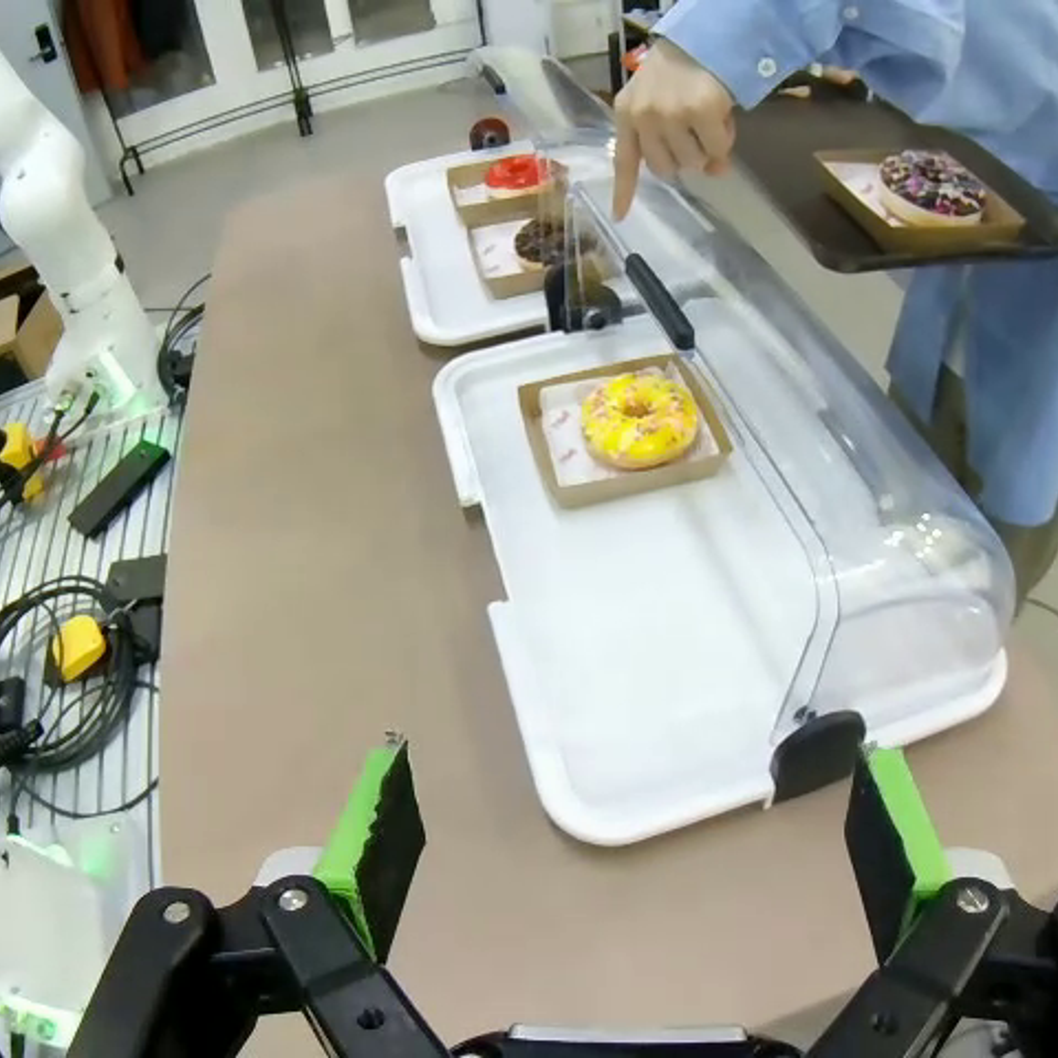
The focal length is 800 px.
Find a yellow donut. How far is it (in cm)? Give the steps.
Pixel: (635, 417)
Opposite edges: (583, 422), (697, 422)
Apparent size = 697 - 583 = 114 px
Physical size ≈ 9.2 cm
Distance from the camera = focal length × physical size / apparent size = 800 × 9.2 / 114 = 64.6 cm
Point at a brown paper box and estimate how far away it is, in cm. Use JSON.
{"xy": [675, 472], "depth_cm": 60.6}
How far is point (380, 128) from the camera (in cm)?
334.5
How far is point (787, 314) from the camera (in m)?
0.466
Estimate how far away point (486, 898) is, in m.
0.438
